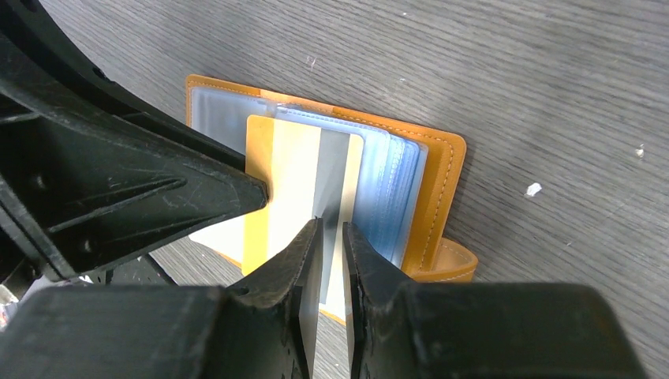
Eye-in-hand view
Is the surface at column 509, row 19 further away from the camera than the surface at column 467, row 360? Answer yes or no. Answer: yes
From this vantage point, how far off is the surface at column 69, row 252? Answer: 12.7 centimetres
camera to the surface at column 612, row 219 distance pls Answer: 10.5 centimetres
Where along the depth axis is the surface at column 356, row 261, counting from the camera? Answer: 9.7 centimetres
Find the real distance, not the image one, between the surface at column 69, row 252 and the surface at column 612, row 219. Answer: 18.8 centimetres
